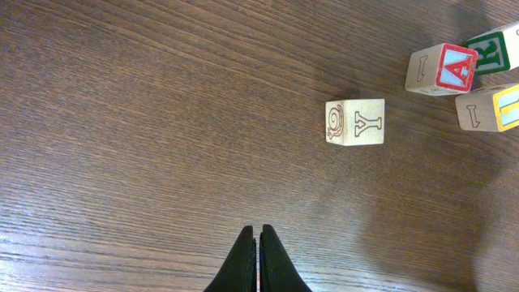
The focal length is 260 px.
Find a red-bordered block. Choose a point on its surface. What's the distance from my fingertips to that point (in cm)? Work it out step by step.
Where the fingertips would meet: at (257, 239), depth ~ 9.5 cm
Red-bordered block: at (458, 59), depth ~ 18.1 cm
Forward = object depth - fingertip depth = 18.1 - 9.5 = 8.6 cm
Right of the fingertips ~ 13.9 cm
Down from the fingertips ~ -9.4 cm
Straight-line distance = sqrt(forward**2 + right**2 + down**2) = sqrt(8.6**2 + 13.9**2 + (-9.4)**2) = 18.9 cm
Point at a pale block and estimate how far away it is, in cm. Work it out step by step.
Location: (496, 44)
Edge pixels: (490, 31), (505, 71)
Apparent span = sqrt((505 - 490)**2 + (71 - 31)**2) = 43 px
Physical span ~ 3.1 cm
Depth = focal length * physical span / apparent span = 260 * 3.1 / 43 = 18.7 cm
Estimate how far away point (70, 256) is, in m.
0.181
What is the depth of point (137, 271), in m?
0.190
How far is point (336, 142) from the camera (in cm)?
18.7
